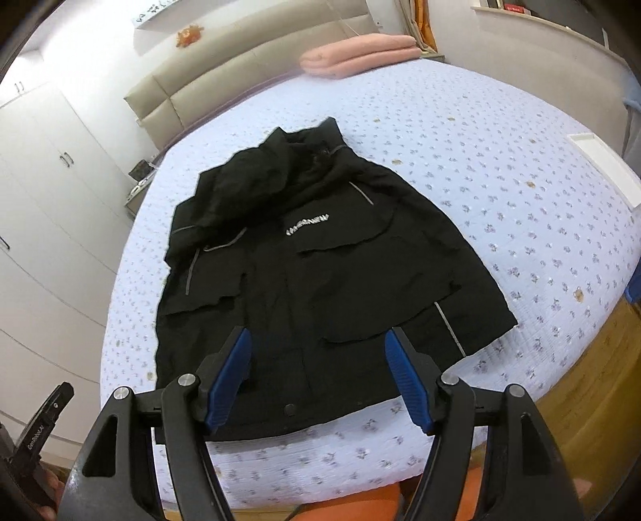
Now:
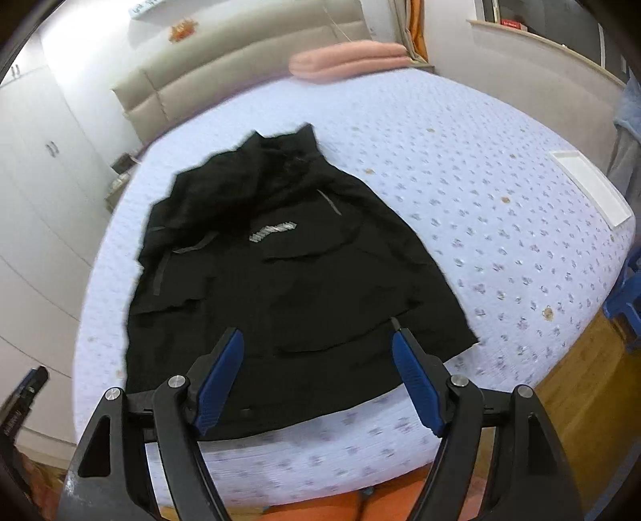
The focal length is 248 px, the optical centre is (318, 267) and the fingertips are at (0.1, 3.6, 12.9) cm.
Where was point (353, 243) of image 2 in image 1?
[388, 231]
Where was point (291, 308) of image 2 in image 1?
[332, 298]
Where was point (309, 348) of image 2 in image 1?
[354, 338]
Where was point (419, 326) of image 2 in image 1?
[459, 311]
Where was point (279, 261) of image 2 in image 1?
[314, 254]
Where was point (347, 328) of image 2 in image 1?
[391, 315]
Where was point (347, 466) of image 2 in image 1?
[392, 457]
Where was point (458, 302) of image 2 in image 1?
[496, 285]
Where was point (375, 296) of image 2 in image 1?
[416, 283]
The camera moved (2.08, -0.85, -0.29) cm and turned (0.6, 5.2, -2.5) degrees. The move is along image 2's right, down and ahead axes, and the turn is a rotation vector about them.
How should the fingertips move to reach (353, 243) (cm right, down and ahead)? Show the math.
Same point in image 1: (388, 231)
Lens distortion: too large to triangulate
Depth ~ 33.8 cm
Right of the camera = (x - centre x) * depth / focal length = (353 - 318) * 33.8 / 248 = 4.8 cm
Down from the camera = (y - centre y) * depth / focal length = (243 - 267) * 33.8 / 248 = -3.3 cm
Offset = (right, down, depth) - fingertips = (4.8, -3.3, 33.8) - (0.1, 3.6, 12.9) = (4.7, -6.9, 20.9) cm
If I closed now, would that point be between the fingertips? no
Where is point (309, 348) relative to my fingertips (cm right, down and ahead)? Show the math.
Same point in image 1: (354, 338)
Lens distortion: too large to triangulate
Depth ~ 25.2 cm
Right of the camera ~ -0.9 cm
Down from the camera ~ 8.6 cm
Offset = (right, down, depth) - fingertips = (-0.9, 8.6, 25.2) - (0.1, 3.6, 12.9) = (-1.0, 5.0, 12.3) cm
If I closed now, would that point be between the fingertips? no
